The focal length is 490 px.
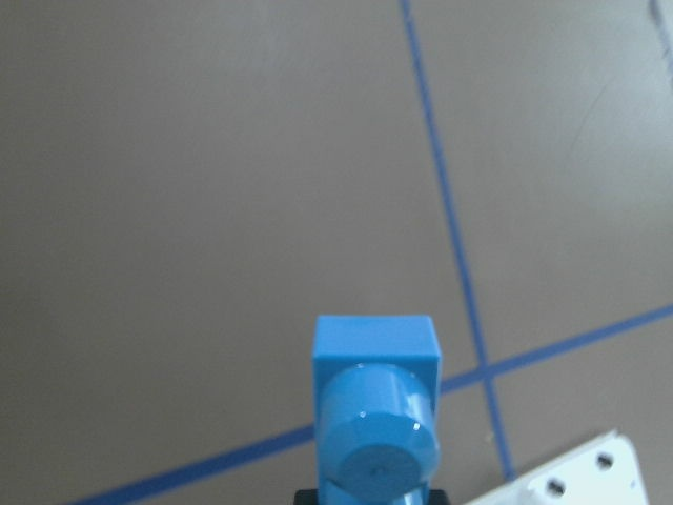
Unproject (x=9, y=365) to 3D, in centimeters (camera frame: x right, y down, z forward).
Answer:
(-17.5, 5.9, 26.0)

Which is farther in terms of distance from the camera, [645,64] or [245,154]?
[645,64]

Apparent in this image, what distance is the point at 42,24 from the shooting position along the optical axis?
0.984ft

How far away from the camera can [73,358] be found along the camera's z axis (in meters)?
0.27

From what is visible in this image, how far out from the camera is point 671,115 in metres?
0.57

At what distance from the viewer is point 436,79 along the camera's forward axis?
1.397ft

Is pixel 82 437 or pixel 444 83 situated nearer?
pixel 82 437

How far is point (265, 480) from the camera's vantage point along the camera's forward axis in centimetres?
30.4

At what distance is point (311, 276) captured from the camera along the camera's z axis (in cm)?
34.2

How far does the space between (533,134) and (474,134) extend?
0.07 metres

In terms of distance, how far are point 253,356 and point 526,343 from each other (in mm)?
234

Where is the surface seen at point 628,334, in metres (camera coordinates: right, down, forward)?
(0.279, 0.076, 0.468)

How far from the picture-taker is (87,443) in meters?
0.27

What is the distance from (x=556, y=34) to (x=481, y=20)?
3.75 inches

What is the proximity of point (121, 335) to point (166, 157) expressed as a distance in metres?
0.12

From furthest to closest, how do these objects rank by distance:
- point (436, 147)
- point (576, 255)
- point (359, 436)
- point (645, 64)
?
point (645, 64)
point (576, 255)
point (436, 147)
point (359, 436)

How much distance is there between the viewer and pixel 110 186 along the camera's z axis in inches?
11.71

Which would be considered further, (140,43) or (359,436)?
(140,43)

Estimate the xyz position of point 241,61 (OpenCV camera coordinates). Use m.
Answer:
(-0.069, -0.139, 0.350)

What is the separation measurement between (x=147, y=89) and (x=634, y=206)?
0.48m

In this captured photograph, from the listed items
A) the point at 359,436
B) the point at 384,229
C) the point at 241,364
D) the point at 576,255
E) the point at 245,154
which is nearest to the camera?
the point at 359,436

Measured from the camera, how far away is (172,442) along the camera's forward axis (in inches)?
11.26

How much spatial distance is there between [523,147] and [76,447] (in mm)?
421
